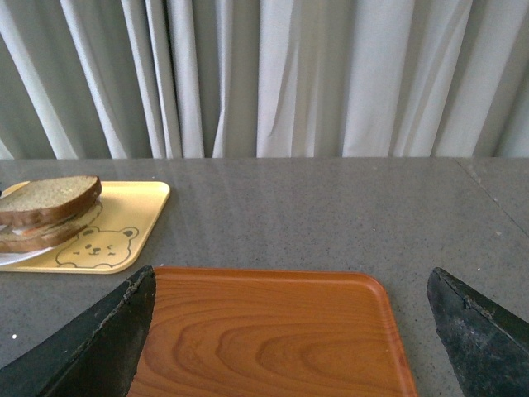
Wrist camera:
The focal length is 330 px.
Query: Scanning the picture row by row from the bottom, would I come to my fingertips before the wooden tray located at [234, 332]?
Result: no
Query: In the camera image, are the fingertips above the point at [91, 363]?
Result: yes
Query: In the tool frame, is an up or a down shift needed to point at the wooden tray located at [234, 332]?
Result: down
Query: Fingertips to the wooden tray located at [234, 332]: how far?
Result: about 11.0in
